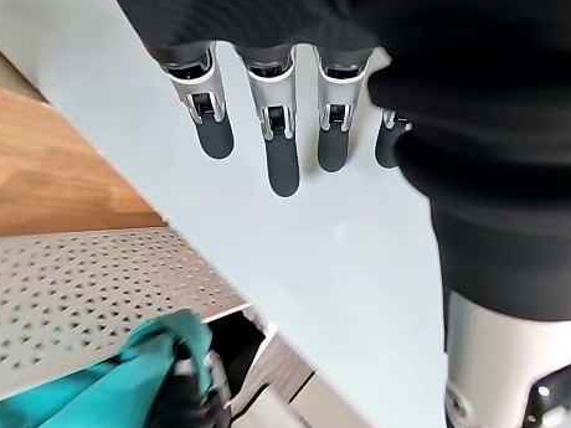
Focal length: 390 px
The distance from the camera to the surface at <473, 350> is 70 mm.
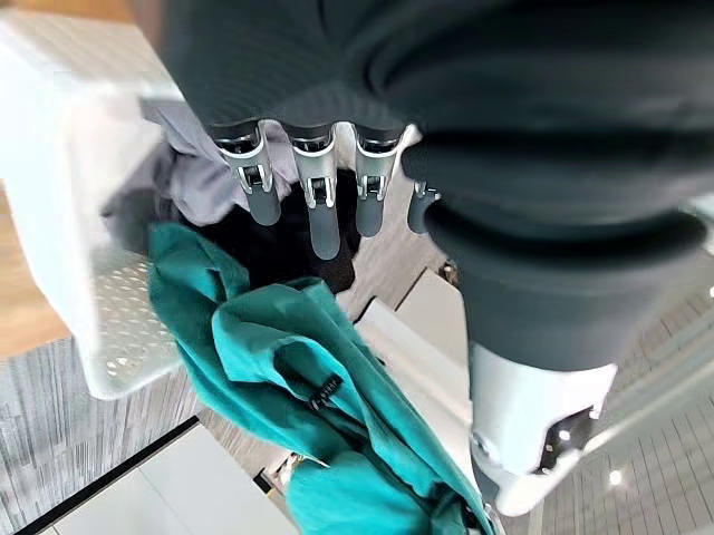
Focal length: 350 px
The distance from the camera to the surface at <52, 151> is 176 mm.
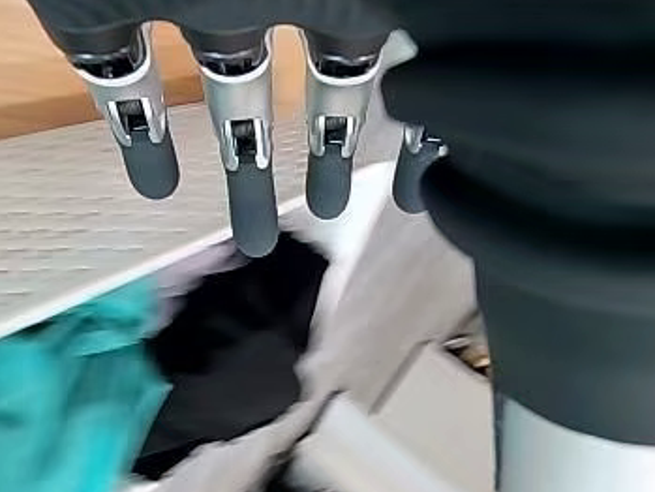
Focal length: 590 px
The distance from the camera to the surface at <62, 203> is 290 mm.
